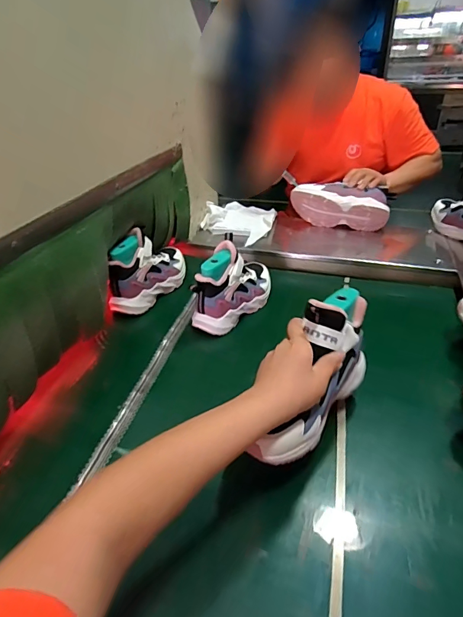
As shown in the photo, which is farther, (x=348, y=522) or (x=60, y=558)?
(x=348, y=522)

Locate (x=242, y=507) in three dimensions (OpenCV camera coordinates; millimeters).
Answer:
(13, 234, 463)

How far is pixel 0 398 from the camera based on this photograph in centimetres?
49.1

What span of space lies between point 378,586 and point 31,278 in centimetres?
52.8

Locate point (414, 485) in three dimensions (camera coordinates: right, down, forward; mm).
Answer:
(225, 217, 483)

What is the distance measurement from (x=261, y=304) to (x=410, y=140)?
707 mm

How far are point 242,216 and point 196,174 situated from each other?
169 millimetres

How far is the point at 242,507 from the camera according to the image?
463 mm

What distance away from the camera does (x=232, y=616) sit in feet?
1.23

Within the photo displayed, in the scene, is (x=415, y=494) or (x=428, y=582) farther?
(x=415, y=494)

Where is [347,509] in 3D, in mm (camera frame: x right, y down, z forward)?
(135, 233, 457)

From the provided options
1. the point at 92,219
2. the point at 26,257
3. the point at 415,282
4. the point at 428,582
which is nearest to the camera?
the point at 428,582

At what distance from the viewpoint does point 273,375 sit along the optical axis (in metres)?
0.42

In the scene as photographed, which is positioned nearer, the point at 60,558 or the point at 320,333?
the point at 60,558

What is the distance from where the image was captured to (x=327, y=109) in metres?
1.12

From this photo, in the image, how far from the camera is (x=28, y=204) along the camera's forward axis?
69.1 centimetres

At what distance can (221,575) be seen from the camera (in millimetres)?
400

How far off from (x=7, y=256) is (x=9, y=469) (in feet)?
0.90

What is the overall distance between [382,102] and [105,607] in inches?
48.19

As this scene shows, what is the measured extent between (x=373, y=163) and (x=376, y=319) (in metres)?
0.47

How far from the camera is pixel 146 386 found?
2.058ft

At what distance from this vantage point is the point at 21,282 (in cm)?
49.4

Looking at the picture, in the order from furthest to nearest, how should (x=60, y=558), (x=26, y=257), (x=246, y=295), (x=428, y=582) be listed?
(x=246, y=295) > (x=26, y=257) > (x=428, y=582) > (x=60, y=558)
